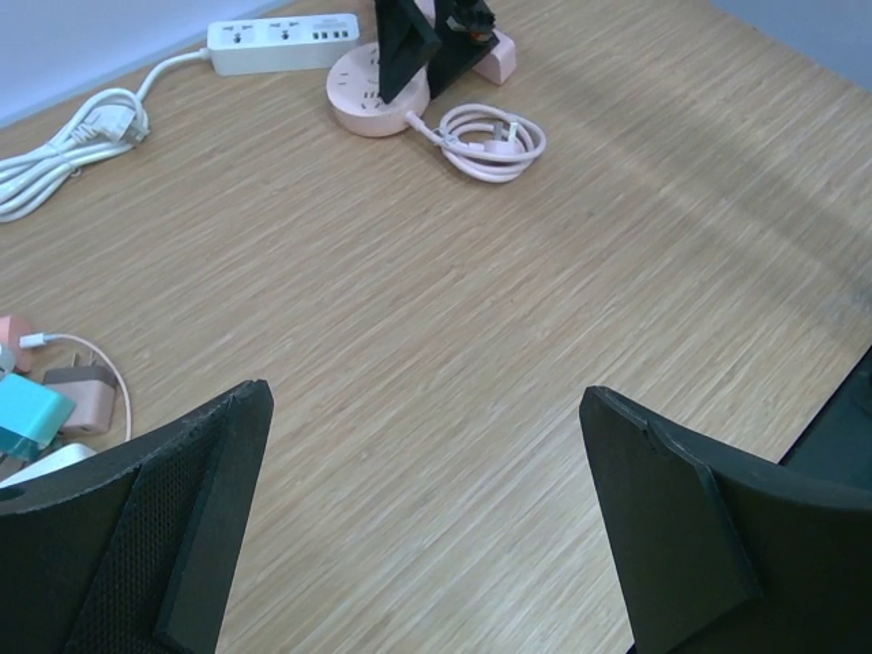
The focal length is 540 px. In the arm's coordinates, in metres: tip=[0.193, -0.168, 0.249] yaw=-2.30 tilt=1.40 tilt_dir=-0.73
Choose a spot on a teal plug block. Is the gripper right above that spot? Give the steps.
Teal plug block: at (34, 412)
Going straight down, the gripper lands at: (421, 535)
Gap right in the picture ≈ -0.246 m
Gap up in the picture ≈ 0.063 m
Picture right, in the arm's axes = (cos(yaw), sin(yaw)) = (cos(-2.30), sin(-2.30)) = (-0.666, -0.746)
Picture up, in the arm's axes = (-sin(yaw), cos(yaw)) = (0.746, -0.666)
Move = gap right × picture right + gap up × picture up = -0.246 × (-0.666, -0.746) + 0.063 × (0.746, -0.666) = (0.211, 0.142) m
New position = tip + move = (0.193, -0.168) + (0.211, 0.142) = (0.404, -0.026) m
Distance to move = √(0.211² + 0.142²) = 0.254 m
Lined up (within 0.02 m)? 0.254 ≥ 0.02, so no
